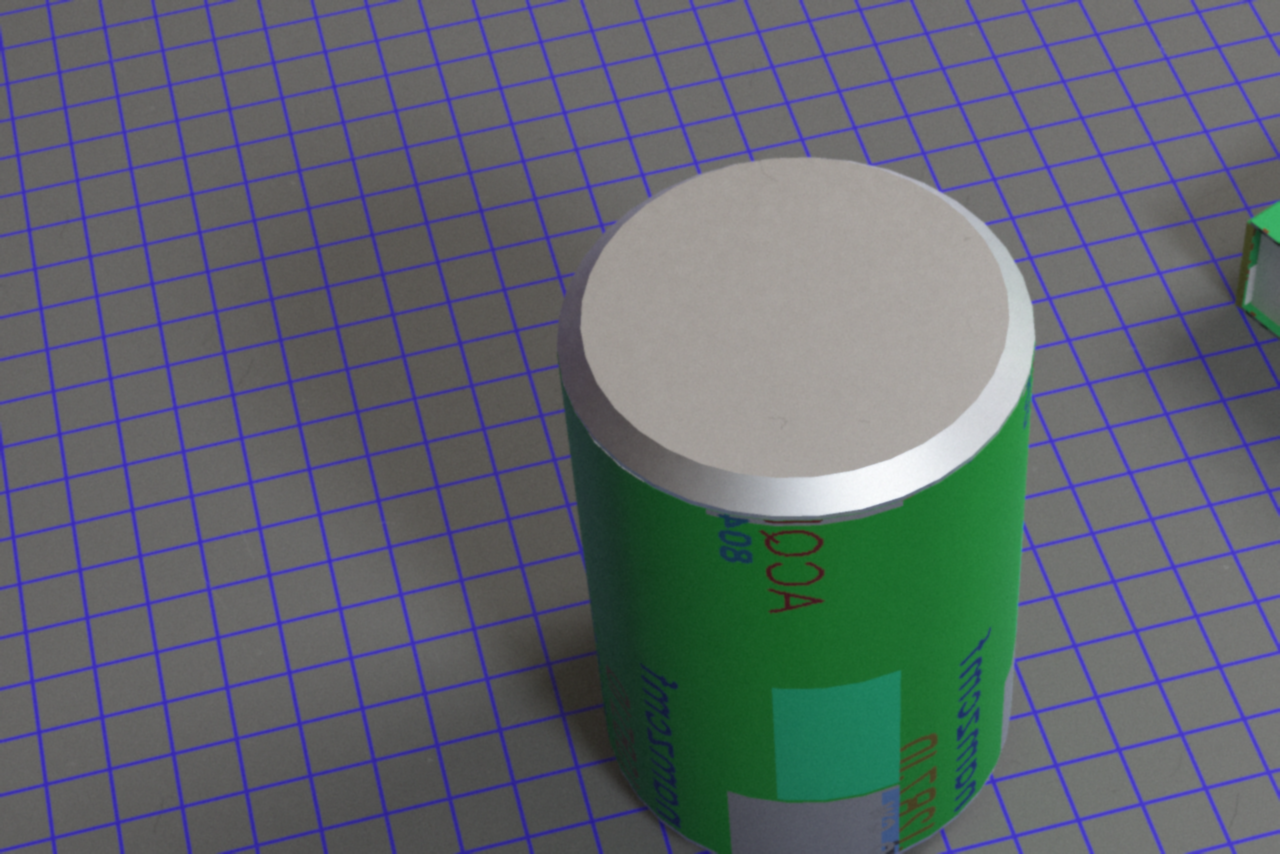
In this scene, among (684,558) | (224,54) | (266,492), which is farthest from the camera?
(224,54)

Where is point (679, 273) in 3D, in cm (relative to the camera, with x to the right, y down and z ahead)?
(0.6, -2.4, 44.5)

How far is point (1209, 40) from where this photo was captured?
62.8cm

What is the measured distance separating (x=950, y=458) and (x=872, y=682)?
0.049 metres

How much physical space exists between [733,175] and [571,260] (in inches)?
5.66

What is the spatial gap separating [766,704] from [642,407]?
59 mm

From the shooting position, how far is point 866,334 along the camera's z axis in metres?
0.434

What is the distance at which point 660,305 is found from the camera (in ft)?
1.446

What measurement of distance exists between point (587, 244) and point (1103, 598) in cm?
13.8

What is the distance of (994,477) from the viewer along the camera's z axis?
43.4cm

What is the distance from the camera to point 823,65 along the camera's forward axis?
24.83 inches

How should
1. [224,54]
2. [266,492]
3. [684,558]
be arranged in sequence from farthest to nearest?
[224,54] → [266,492] → [684,558]

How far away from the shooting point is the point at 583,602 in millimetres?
542

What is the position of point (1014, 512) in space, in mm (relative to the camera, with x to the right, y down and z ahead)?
(60, 14, 453)

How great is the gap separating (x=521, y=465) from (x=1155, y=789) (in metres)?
0.141

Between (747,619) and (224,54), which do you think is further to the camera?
(224,54)

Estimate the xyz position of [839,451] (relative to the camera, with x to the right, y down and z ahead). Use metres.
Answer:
(0.029, 0.004, 0.420)

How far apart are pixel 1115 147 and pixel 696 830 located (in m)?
0.195

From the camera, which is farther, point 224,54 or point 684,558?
point 224,54

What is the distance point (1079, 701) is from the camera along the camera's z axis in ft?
1.707

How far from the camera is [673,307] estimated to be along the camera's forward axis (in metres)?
0.440

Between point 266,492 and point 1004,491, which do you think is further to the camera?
point 266,492

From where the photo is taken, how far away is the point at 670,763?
48.6 cm
